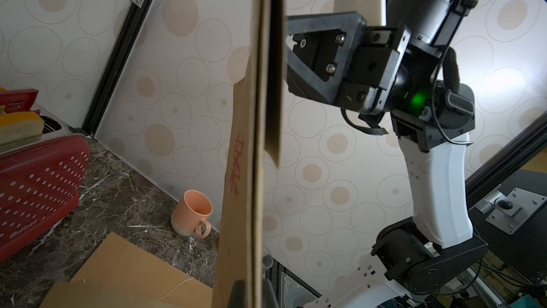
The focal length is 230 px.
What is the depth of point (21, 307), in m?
0.34
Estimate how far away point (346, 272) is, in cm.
79.5
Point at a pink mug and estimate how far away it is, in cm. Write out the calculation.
Location: (193, 213)
Edge pixels: (173, 210), (209, 216)
Span in the image = √((209 - 173)² + (216 - 210)²) = 36 px
True span ≈ 10.0 cm
Depth = focal length × true span / span in the image = 230 × 10.0 / 36 = 63.9 cm
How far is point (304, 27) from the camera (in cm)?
16.4
